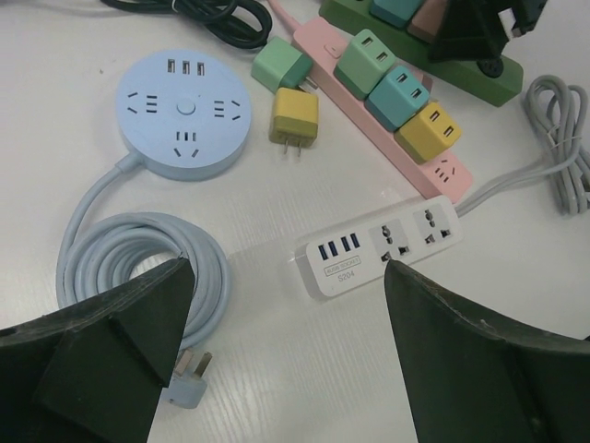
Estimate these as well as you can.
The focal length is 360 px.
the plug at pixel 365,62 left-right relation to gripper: Right.
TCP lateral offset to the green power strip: 6 cm to the right.
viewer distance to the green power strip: 37 cm.
